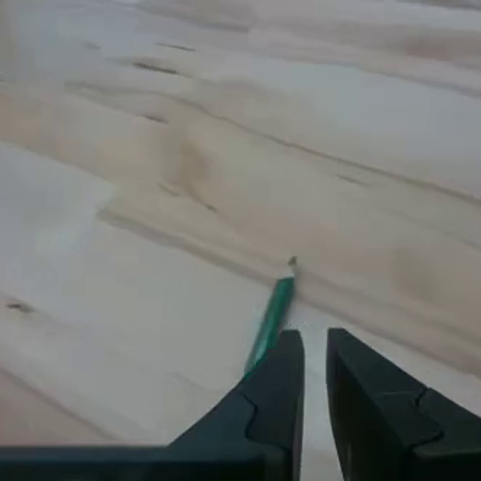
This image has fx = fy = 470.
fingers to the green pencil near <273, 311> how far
Around 73 millimeters.
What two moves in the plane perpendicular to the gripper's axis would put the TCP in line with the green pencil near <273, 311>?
Left 9 millimeters; down 26 millimeters.
